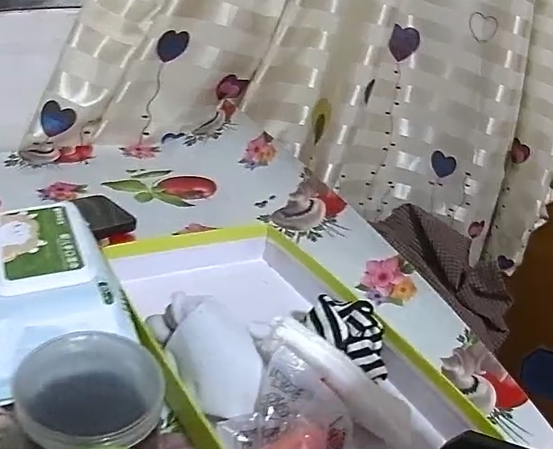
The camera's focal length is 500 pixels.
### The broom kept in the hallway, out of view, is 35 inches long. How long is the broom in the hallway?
The broom is 35 inches long.

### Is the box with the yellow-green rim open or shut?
The box is open at the top, with items visible inside it.

### In this image, which is closer: point 430,278 or the phone at 103,214? Format: JSON
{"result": "phone at 103,214"}

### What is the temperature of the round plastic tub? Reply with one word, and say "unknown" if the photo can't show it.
Unknown

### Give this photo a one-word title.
Tabletop

